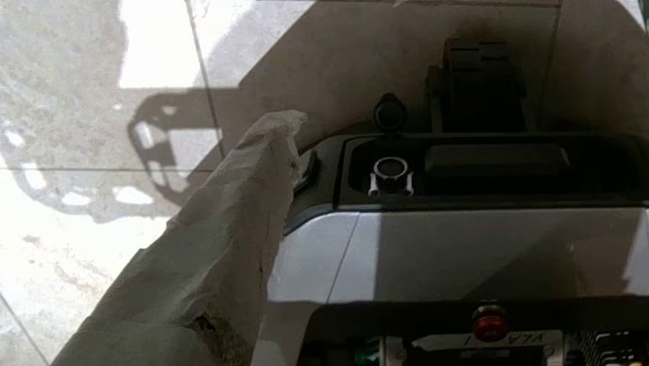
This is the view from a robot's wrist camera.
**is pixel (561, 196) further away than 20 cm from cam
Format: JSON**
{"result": true}

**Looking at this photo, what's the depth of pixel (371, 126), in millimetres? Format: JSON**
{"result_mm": 648}

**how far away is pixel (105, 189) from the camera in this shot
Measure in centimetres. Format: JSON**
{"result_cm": 75.6}

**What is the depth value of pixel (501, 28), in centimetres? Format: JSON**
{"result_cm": 56.8}

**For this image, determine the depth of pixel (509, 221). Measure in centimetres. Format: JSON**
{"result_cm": 37.7}

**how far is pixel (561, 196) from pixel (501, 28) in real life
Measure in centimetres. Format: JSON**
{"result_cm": 25.5}

